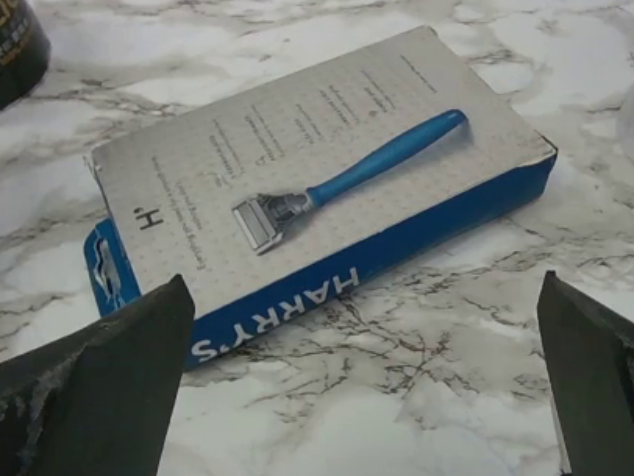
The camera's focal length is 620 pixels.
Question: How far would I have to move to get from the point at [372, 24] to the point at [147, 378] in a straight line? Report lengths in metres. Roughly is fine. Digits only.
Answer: 0.32

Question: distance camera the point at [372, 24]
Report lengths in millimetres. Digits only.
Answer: 393

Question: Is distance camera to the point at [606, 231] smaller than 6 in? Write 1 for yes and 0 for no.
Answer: 0

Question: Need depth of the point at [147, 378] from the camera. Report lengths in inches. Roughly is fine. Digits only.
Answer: 5

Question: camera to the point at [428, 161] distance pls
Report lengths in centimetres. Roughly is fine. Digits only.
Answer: 28

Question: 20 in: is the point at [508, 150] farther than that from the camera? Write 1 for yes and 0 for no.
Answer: 0

